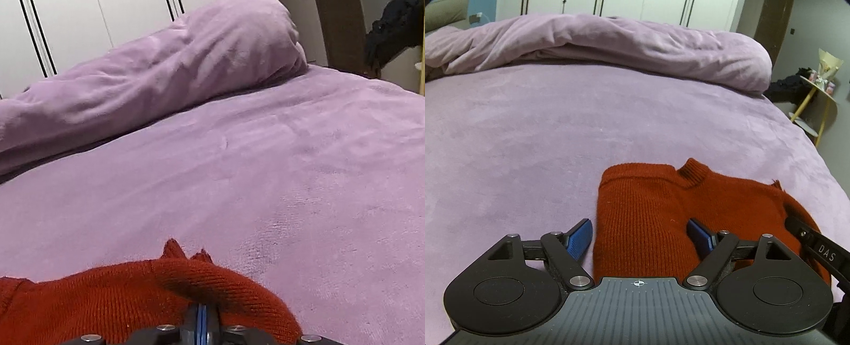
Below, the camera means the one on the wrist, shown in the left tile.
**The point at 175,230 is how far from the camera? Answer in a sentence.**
The camera is separated from the point at 175,230 by 24.2 centimetres.

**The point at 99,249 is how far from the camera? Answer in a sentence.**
The camera is separated from the point at 99,249 by 24.8 centimetres.

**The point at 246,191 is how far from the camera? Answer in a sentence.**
The camera is separated from the point at 246,191 by 26.4 centimetres.

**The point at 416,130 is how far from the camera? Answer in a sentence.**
The camera is separated from the point at 416,130 by 29.1 centimetres.

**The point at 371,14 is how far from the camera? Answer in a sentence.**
The camera is separated from the point at 371,14 by 230.0 centimetres.

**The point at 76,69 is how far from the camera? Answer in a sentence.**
The camera is separated from the point at 76,69 by 65.2 centimetres.

